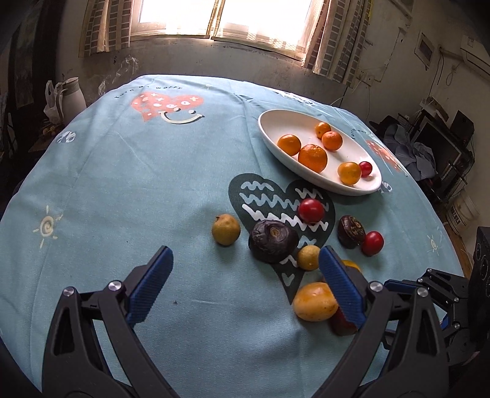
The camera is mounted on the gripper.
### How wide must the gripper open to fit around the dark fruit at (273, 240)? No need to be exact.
42 millimeters

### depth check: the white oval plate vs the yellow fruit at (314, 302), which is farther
the white oval plate

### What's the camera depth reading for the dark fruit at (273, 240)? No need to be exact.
165 millimeters

